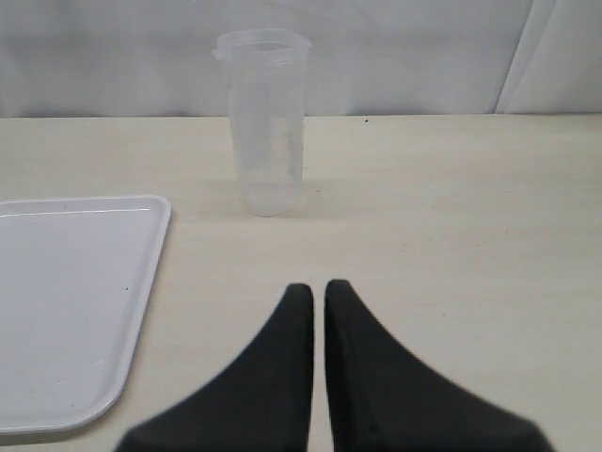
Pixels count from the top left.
depth of the translucent tumbler located at column 267, row 131: 17.3 inches
distant one of pixel column 550, row 248, pixel column 39, row 137: pixel column 39, row 137
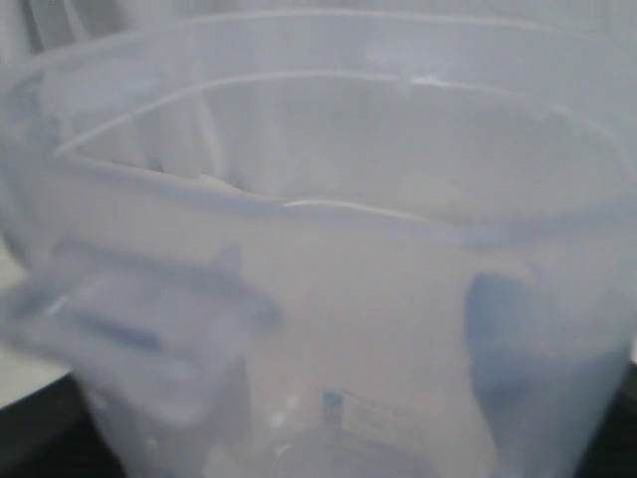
depth of pixel column 203, row 16: 20.7 inches
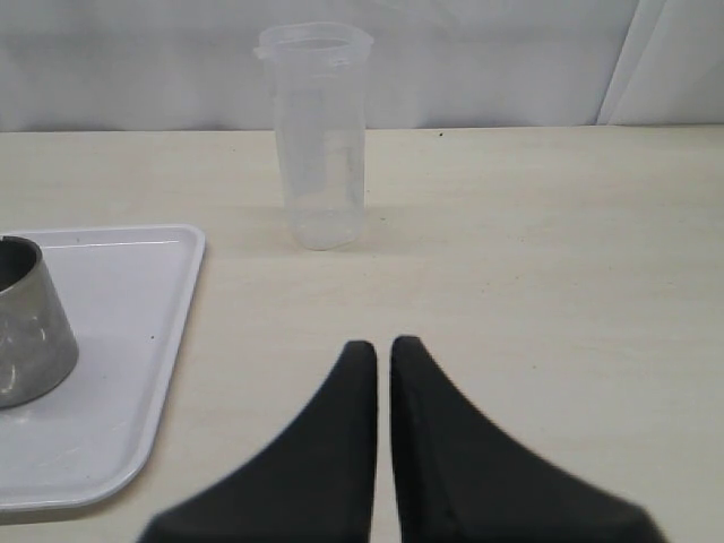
depth of the tray located at column 103, row 396: 14.2 inches
